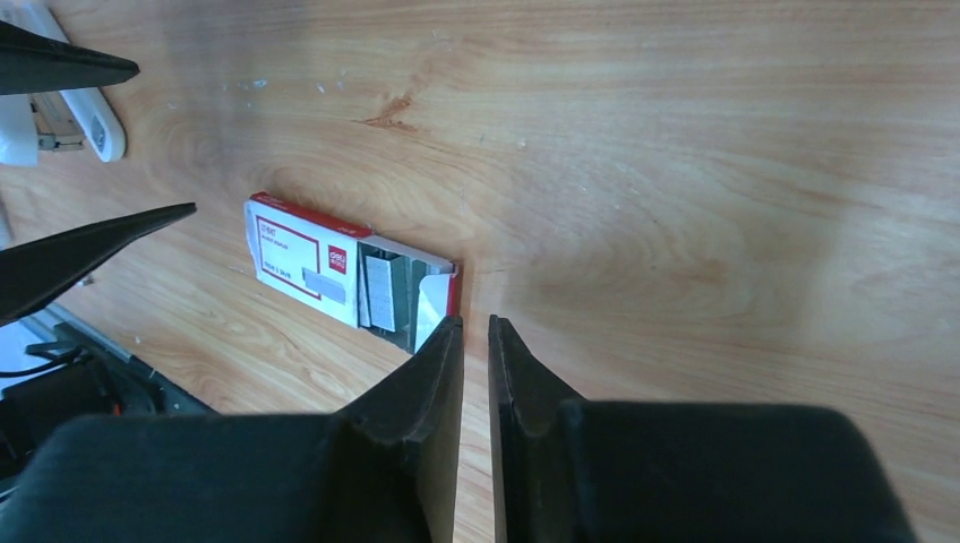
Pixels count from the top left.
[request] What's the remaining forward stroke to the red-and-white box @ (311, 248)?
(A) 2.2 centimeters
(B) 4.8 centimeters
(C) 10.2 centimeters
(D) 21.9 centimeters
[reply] B
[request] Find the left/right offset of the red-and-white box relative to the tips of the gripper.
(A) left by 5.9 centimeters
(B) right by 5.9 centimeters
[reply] A
